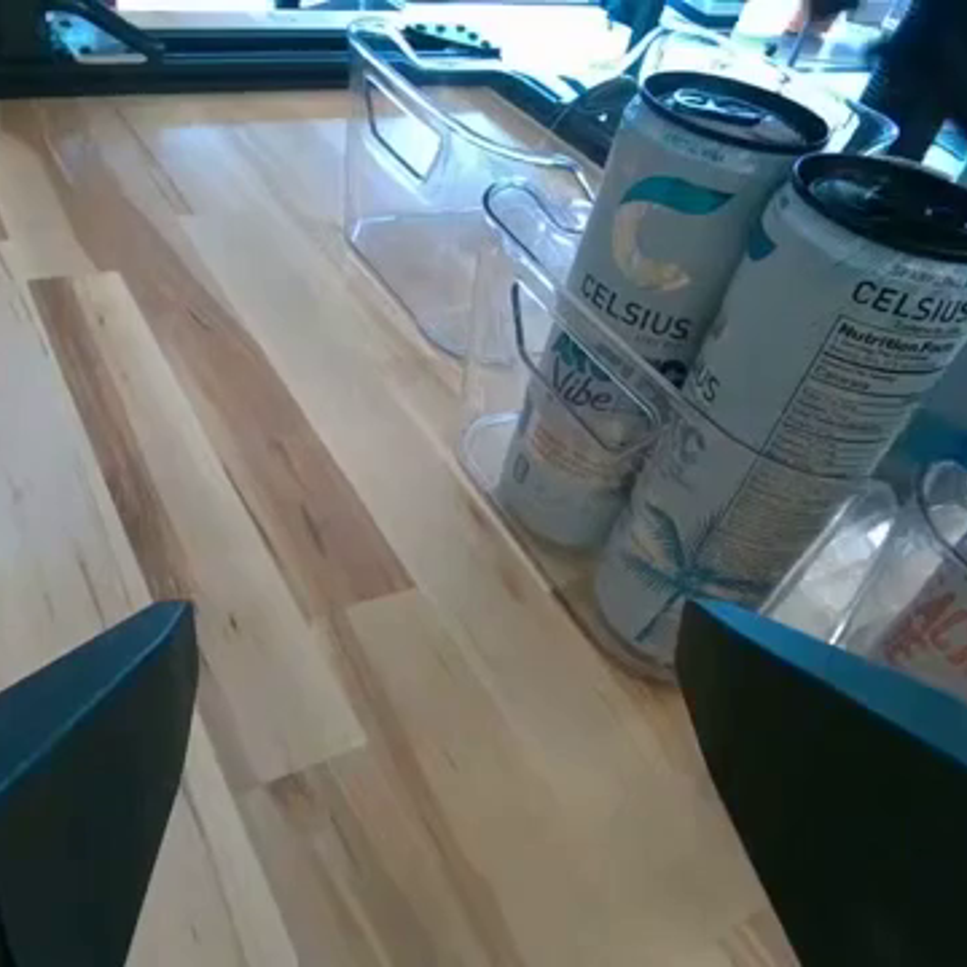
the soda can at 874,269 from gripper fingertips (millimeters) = 151
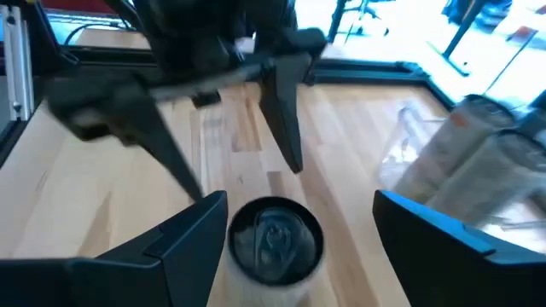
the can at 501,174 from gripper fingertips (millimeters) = 233
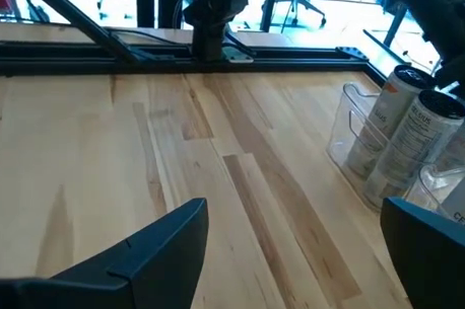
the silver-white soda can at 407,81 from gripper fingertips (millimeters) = 334
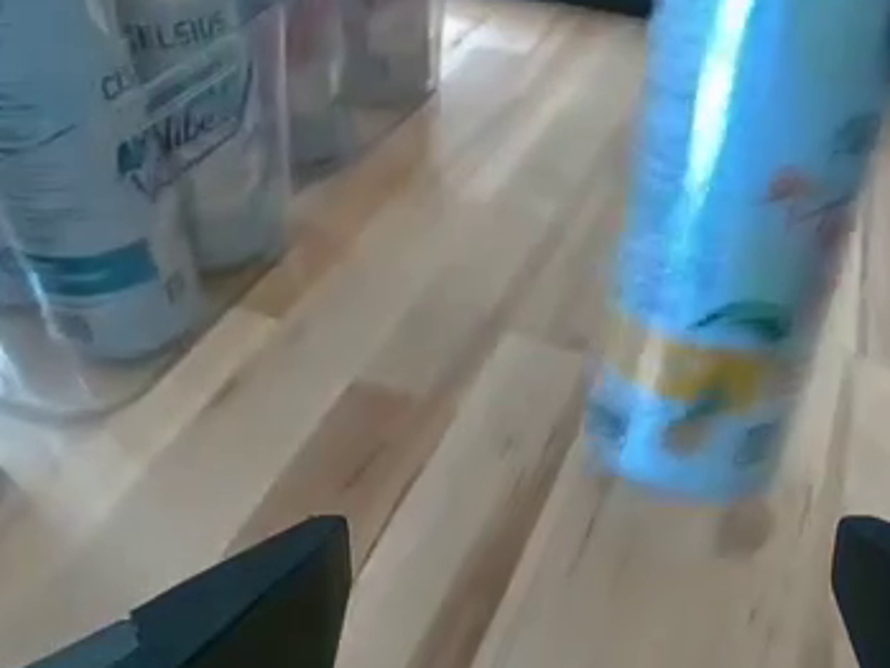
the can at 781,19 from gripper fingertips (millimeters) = 119
